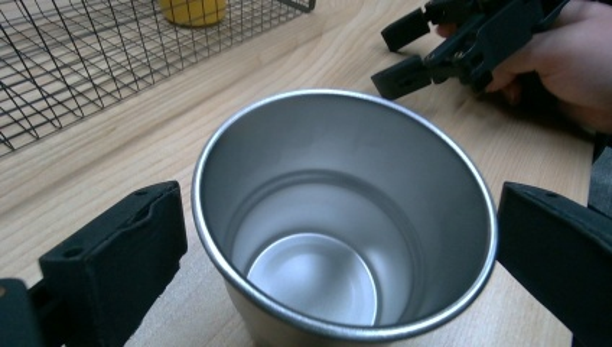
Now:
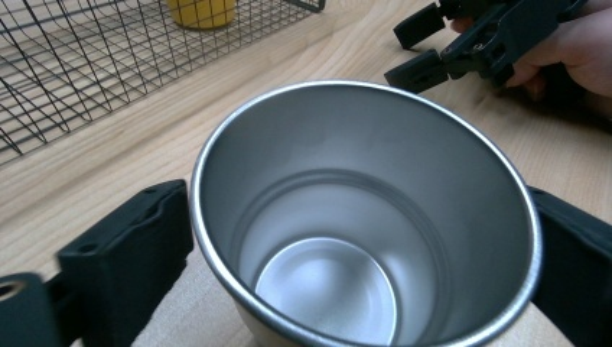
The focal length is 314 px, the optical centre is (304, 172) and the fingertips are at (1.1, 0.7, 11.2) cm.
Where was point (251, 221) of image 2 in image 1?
[244, 216]
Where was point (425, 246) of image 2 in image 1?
[403, 242]
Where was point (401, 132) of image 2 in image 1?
[383, 137]
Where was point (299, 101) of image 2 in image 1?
[291, 109]
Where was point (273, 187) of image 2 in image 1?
[265, 185]
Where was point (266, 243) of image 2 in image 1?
[257, 237]
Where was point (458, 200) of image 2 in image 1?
[432, 200]
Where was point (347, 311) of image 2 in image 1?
[332, 302]
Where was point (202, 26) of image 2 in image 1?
[194, 24]
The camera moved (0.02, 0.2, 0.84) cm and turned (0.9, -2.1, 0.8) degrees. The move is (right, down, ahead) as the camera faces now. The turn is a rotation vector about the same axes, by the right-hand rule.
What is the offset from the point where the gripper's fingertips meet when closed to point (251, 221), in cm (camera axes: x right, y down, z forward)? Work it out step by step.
Same point in image 1: (244, 216)
Lens distortion: small
Without the rotation = (244, 216) rotated by (-0.9, 2.1, -0.8) degrees = (256, 222)
Disparity in x = 256 - 251 = 5 px, too small to triangulate
Depth by eye ≈ 10.1 cm
Right of the camera = (x - centre x) * depth / focal length = (251 - 304) * 10.1 / 314 = -1.7 cm
Down from the camera = (y - centre y) * depth / focal length = (221 - 172) * 10.1 / 314 = 1.6 cm
Offset = (right, down, depth) - fingertips = (-1.7, 1.6, 10.1) - (1.1, 0.7, 11.2) = (-2.8, 0.9, -1.1) cm
Between the fingers? maybe
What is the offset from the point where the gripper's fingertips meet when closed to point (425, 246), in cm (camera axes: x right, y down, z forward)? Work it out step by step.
Same point in image 1: (403, 242)
Lens distortion: small
Without the rotation = (403, 242) rotated by (-0.9, 2.1, -0.8) degrees = (417, 247)
Disparity in x = 417 - 425 = -8 px, too small to triangulate
Depth by eye ≈ 11.1 cm
Right of the camera = (x - centre x) * depth / focal length = (425 - 304) * 11.1 / 314 = 4.3 cm
Down from the camera = (y - centre y) * depth / focal length = (246 - 172) * 11.1 / 314 = 2.6 cm
Offset = (right, down, depth) - fingertips = (4.3, 2.6, 11.1) - (1.1, 0.7, 11.2) = (3.2, 1.9, -0.1) cm
Between the fingers? maybe
